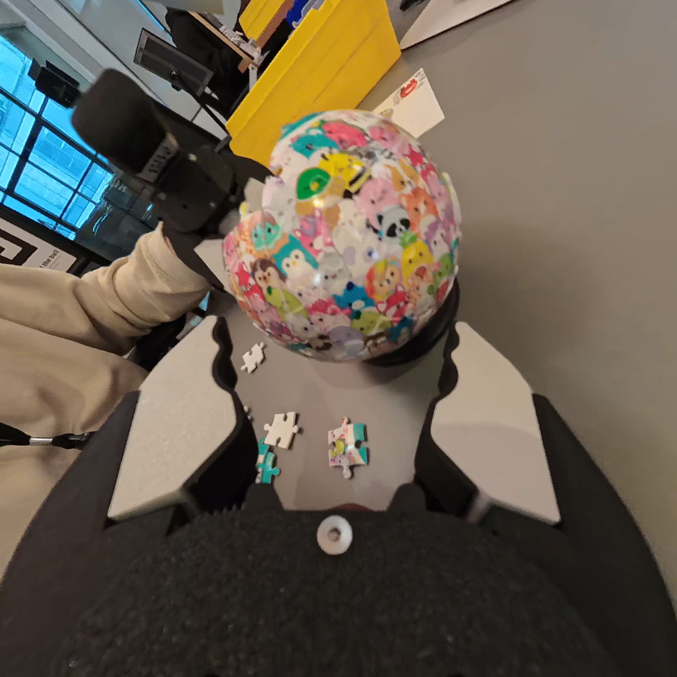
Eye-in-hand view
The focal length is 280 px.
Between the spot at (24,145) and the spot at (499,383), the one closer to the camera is the spot at (499,383).
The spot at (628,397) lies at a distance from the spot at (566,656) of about 12 cm.
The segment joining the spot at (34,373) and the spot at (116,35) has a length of 552 cm.
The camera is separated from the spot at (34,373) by 35 cm.
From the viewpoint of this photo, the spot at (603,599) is 5 cm away.
